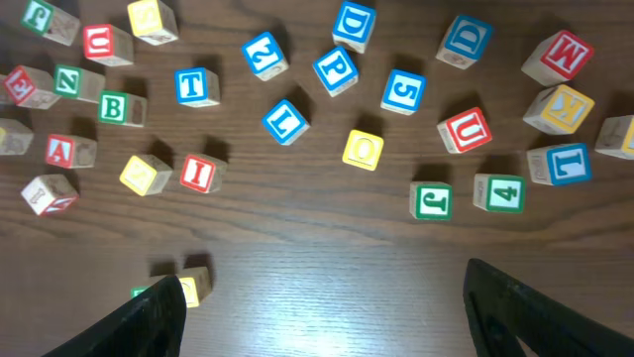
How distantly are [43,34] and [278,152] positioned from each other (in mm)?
259

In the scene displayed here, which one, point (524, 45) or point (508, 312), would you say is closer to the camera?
point (508, 312)

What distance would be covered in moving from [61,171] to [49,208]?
0.046 meters

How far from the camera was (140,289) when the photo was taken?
1.056ft

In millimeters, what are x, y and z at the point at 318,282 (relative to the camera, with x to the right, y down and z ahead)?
(5, 107, 327)

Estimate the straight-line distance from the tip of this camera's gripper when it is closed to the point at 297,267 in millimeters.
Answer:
241

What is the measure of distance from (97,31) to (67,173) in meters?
0.158

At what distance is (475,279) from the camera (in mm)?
88

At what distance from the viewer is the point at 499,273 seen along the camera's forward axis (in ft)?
0.266

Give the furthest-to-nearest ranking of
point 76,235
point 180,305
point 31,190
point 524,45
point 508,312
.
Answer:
point 76,235, point 31,190, point 524,45, point 180,305, point 508,312

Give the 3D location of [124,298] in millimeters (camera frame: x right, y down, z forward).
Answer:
(-212, 137, 357)

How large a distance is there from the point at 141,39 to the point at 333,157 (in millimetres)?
235

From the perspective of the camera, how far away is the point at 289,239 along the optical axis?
1.074ft

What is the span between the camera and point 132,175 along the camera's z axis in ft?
1.023

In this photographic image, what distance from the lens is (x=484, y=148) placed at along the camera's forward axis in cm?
29.7

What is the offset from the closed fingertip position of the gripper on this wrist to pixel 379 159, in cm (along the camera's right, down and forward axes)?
(6.4, -5.2, 21.5)

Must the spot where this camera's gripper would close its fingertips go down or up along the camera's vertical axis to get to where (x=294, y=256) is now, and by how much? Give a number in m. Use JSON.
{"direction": "down", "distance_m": 0.046}

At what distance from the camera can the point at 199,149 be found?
33.3 cm

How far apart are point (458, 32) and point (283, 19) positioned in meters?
0.160

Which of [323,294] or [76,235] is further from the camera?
[76,235]

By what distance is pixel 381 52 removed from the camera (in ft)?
0.993

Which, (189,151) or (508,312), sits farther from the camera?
(189,151)

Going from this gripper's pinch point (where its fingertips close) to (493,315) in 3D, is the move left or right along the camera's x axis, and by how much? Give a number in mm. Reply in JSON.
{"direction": "right", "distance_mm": 45}

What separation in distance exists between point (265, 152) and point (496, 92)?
224mm

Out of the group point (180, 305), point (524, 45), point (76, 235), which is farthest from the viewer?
point (76, 235)

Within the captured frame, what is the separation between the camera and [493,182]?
270 millimetres

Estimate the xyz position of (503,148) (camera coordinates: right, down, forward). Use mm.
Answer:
(175, -26, 295)
